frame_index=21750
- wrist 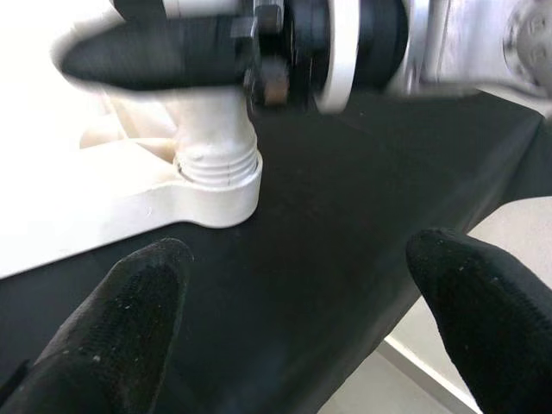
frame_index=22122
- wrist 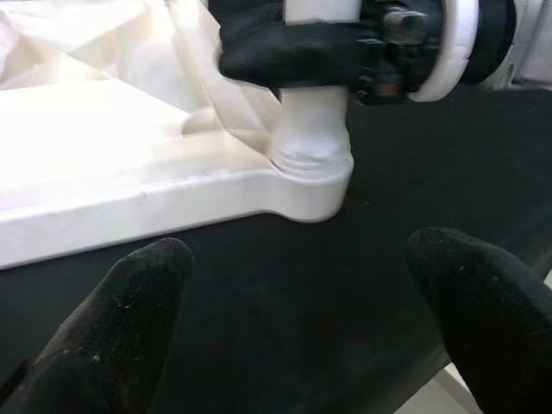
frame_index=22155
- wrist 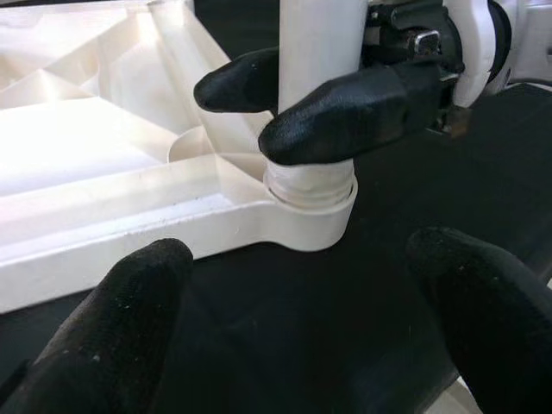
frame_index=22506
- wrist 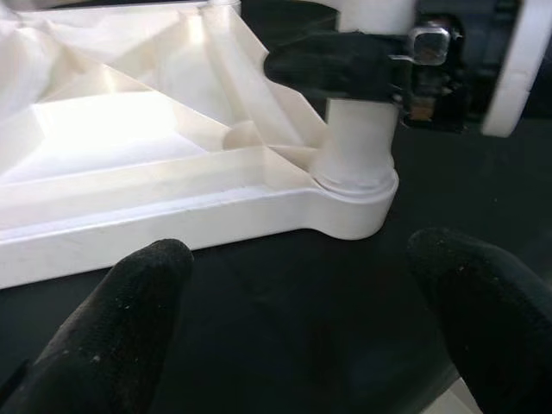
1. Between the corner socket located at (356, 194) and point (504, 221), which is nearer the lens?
That would be the corner socket located at (356, 194).
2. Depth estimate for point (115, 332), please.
The depth is 6.2 cm.
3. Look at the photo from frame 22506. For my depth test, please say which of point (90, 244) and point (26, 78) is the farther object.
It would be point (26, 78).
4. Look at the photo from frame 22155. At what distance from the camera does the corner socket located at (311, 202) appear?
The depth is 18.5 cm.
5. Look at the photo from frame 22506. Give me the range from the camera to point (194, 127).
Roughly 25.5 cm from the viewpoint.
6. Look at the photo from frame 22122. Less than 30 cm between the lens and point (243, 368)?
Yep
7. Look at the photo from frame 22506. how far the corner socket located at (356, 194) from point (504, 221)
Estimated: 13.4 cm.
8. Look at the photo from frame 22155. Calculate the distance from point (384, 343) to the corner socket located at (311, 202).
8.3 cm
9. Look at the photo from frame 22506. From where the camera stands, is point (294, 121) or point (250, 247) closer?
Point (250, 247) is closer to the camera.
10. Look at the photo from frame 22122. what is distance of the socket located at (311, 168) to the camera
That's 19.8 cm.
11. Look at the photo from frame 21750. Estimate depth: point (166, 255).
The depth is 8.6 cm.
